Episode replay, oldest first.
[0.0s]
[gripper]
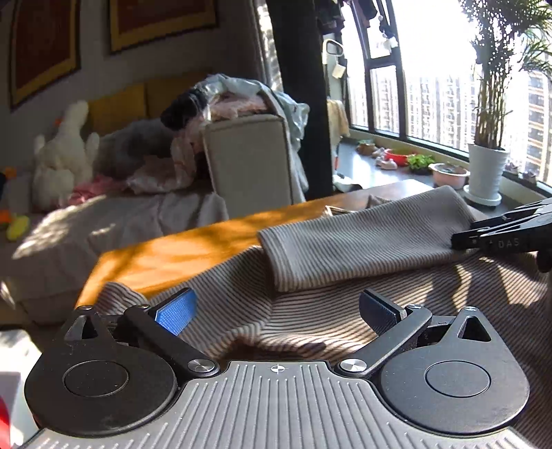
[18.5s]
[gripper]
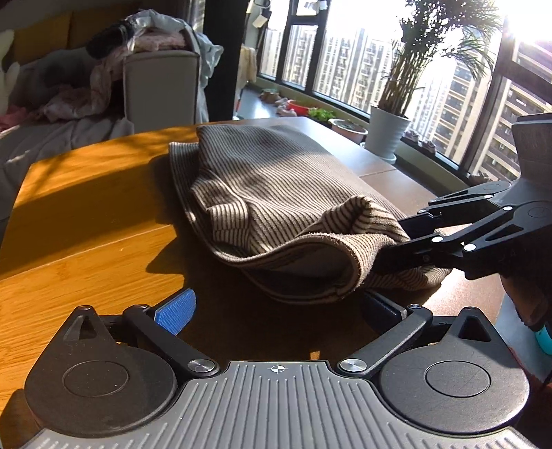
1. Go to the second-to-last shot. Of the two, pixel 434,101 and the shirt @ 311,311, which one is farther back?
pixel 434,101
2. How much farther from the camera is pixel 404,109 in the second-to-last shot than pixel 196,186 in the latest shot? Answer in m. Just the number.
2.164
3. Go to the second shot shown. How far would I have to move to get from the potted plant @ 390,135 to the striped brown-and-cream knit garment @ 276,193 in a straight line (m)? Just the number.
1.780
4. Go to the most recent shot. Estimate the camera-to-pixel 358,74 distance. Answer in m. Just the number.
2.164
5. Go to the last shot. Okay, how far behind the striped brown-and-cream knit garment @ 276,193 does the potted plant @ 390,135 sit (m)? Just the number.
1.439
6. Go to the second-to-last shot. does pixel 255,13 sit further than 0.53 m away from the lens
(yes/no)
yes
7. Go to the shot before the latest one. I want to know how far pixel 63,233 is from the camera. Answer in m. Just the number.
0.689
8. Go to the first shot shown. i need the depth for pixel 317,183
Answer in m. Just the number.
1.361
